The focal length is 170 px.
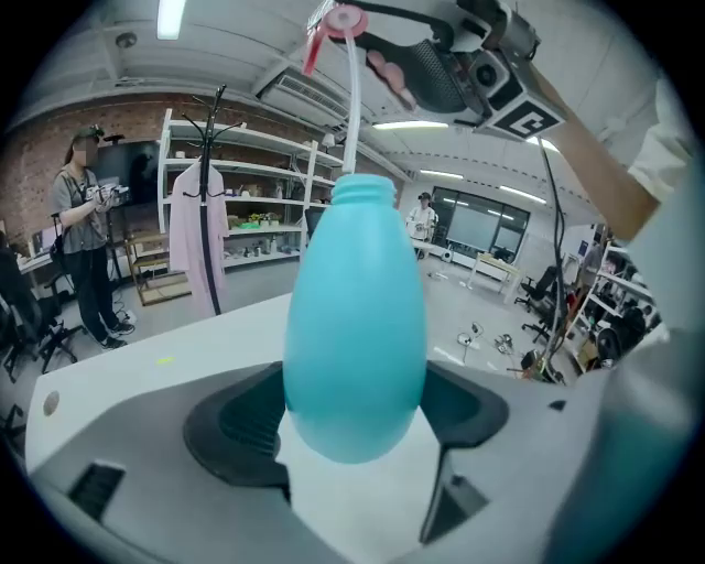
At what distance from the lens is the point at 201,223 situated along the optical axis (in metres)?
0.833

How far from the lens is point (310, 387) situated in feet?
0.189

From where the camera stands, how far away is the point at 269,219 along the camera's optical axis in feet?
7.935

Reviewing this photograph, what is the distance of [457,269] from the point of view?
4.844 m

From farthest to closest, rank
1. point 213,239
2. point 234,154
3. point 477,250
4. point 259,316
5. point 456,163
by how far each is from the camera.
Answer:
point 477,250
point 456,163
point 234,154
point 213,239
point 259,316

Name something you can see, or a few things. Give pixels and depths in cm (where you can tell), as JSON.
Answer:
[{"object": "person", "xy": [85, 219]}, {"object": "bottle", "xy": [356, 321], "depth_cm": 5.3}]

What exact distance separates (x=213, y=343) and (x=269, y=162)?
321.6 cm

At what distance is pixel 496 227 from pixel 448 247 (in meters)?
1.845

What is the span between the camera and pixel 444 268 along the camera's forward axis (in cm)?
461.5

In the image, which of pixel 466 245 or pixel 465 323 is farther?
pixel 466 245

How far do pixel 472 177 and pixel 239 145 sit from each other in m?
5.813

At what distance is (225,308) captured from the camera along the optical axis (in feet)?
4.785

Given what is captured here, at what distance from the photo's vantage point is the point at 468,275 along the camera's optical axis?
173.19 inches

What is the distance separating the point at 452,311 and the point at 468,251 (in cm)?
435.6

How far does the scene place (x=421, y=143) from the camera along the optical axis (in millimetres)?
3061

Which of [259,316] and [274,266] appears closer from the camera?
[259,316]

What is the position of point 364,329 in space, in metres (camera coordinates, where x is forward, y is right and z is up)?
(0.053, 0.004, -0.016)

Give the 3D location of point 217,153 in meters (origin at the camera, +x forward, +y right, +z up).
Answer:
(1.678, -1.976, 1.905)
